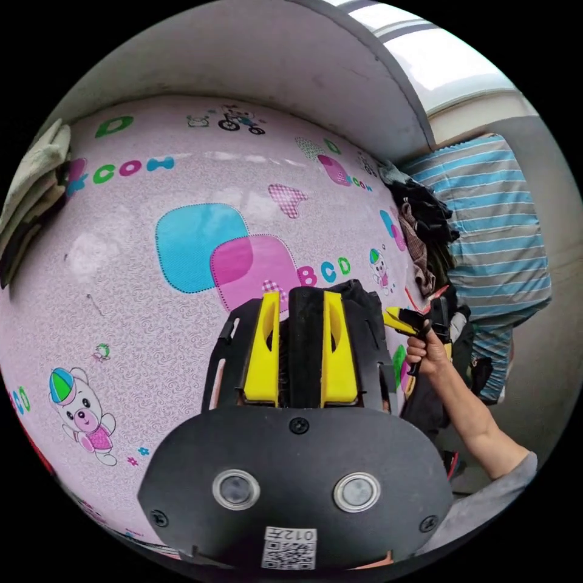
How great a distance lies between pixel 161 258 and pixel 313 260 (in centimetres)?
30.6

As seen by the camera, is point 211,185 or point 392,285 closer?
point 211,185

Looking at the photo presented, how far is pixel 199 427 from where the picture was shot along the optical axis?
0.140 feet

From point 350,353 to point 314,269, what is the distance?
32.3 cm

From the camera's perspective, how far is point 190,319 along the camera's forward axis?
0.743 feet

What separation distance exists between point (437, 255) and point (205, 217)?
114.6 centimetres

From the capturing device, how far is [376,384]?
64mm

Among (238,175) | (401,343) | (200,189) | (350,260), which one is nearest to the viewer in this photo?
(200,189)

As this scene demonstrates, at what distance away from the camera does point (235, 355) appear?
7.7 centimetres

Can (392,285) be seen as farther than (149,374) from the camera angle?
Yes

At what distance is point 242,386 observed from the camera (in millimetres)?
64

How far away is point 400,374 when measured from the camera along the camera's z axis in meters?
0.567

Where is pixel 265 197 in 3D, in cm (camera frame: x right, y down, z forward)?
(-6.6, -22.2, 34.3)

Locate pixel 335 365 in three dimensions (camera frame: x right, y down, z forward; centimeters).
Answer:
(1.9, 3.1, 7.3)

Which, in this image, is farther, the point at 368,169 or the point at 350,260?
the point at 368,169

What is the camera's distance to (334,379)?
0.067 meters

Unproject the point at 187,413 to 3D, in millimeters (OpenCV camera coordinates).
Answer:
(-163, 177, 192)

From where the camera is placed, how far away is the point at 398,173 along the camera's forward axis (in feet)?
2.829

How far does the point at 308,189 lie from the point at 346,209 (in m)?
0.167

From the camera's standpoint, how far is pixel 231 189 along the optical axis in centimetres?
29.7

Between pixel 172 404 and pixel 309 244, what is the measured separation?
413 mm

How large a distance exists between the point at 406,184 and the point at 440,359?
3.700ft

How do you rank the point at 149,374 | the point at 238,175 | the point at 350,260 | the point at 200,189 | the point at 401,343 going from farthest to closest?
the point at 401,343, the point at 350,260, the point at 238,175, the point at 200,189, the point at 149,374
